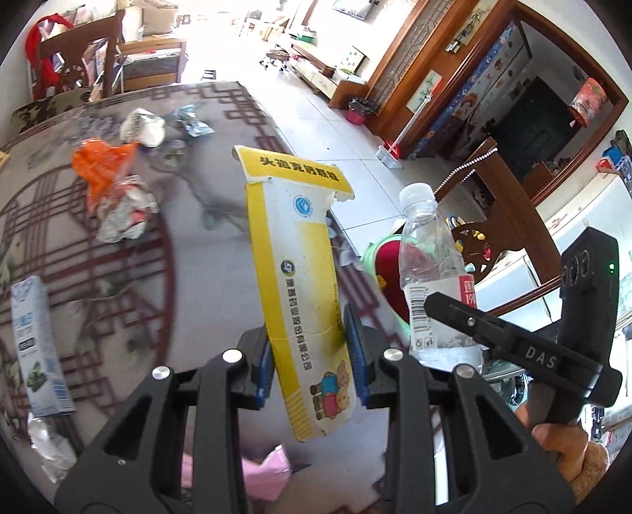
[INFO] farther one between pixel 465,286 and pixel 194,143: pixel 194,143
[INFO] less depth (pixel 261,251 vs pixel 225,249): pixel 261,251
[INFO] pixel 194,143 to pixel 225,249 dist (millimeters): 214
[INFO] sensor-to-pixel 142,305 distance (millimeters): 209
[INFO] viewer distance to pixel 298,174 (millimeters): 113
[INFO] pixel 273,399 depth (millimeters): 214
